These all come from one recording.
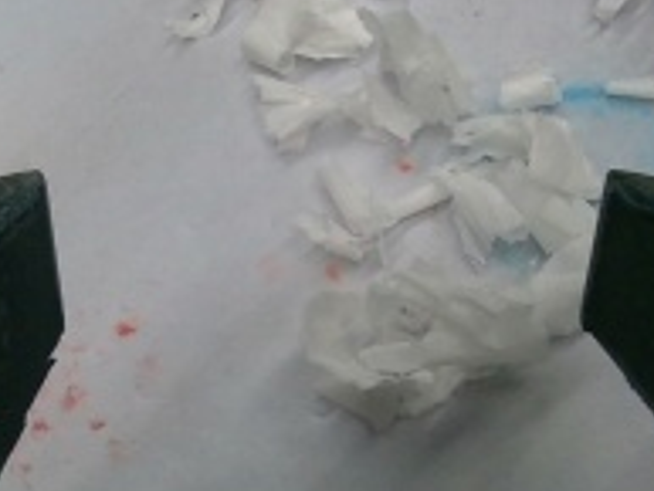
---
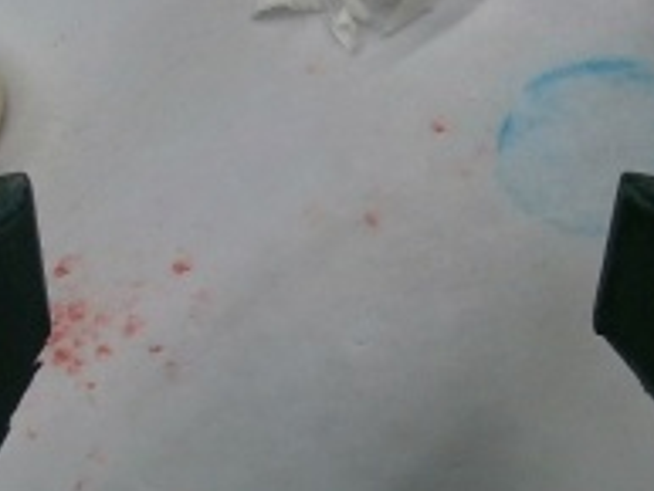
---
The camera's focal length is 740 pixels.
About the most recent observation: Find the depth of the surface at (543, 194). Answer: 16.1cm
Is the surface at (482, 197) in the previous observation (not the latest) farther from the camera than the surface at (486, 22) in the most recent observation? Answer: No
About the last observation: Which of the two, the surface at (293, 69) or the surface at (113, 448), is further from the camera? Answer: The surface at (293, 69)
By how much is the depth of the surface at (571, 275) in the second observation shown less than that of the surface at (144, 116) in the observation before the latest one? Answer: 4.0cm
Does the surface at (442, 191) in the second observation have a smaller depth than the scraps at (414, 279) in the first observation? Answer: No
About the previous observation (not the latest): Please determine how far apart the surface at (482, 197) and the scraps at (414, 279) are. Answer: 2.3cm
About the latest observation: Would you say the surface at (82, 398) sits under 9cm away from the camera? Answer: No
